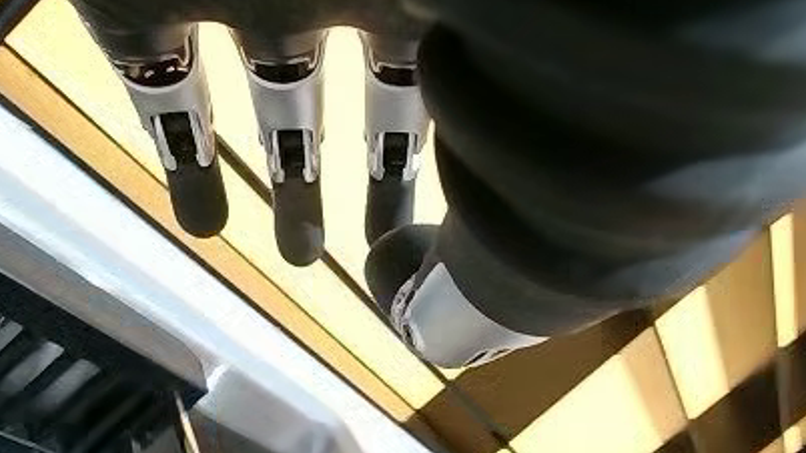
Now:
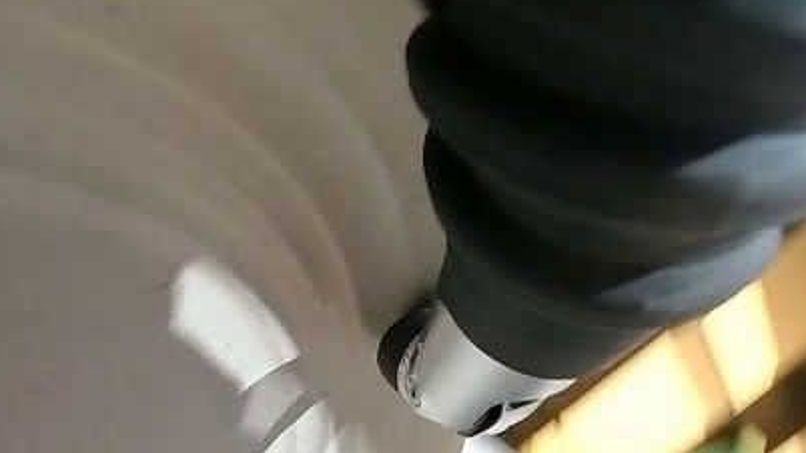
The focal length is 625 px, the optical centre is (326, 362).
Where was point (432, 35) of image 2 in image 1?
on the gripper
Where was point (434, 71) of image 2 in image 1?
on the gripper
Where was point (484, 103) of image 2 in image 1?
on the gripper
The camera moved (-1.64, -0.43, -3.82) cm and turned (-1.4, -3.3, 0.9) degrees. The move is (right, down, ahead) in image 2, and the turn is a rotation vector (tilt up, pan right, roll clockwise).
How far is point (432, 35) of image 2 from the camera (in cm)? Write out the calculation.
In image 1: it moves with the camera, so can't triangulate
Depth: about 6.6 cm
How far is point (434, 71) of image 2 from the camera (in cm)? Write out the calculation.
In image 1: it moves with the camera, so can't triangulate
Depth: about 6.5 cm
